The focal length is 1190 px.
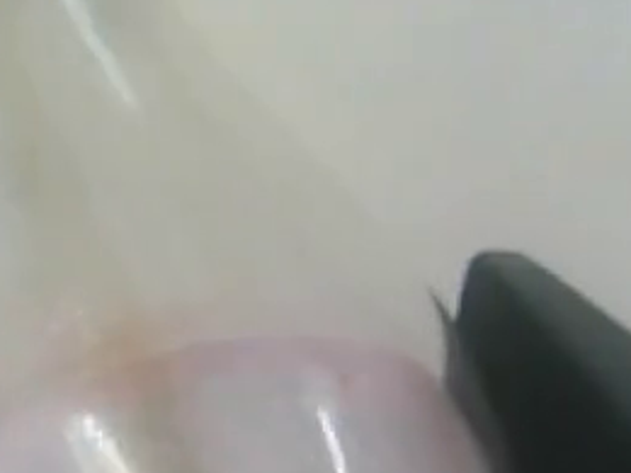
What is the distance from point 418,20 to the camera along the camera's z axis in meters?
0.16

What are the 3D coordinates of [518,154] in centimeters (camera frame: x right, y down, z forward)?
(2.7, -1.1, 16.8)

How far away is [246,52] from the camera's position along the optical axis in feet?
0.51

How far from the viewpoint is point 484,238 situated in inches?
6.69

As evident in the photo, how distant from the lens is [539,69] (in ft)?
0.54

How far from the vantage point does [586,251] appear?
6.84 inches

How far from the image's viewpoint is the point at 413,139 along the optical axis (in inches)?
6.48

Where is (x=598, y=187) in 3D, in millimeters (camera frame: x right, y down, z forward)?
(38, -7, 172)

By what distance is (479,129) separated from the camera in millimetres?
166

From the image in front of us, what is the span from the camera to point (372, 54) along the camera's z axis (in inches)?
6.30

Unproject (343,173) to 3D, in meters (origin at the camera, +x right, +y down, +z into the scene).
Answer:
(0.004, -0.009, 0.163)

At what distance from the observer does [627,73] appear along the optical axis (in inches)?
6.64
